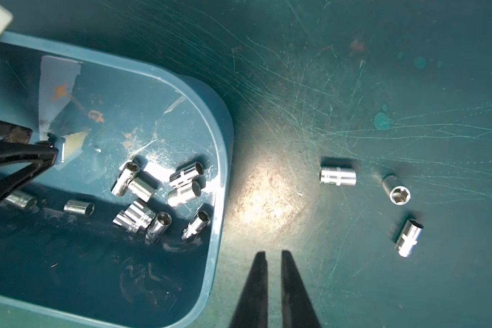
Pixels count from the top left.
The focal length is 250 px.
The short socket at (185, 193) stays where it is. Does the translucent blue-grey storage box at (39, 259) need to be moved left or right to reach it?
Right.
To head to the translucent blue-grey storage box at (39, 259), should the short socket move down or up in the image?
Down.
Would a 50 millimeters forward shift leave the gripper's fingertips short of the translucent blue-grey storage box at (39, 259)?
Yes.
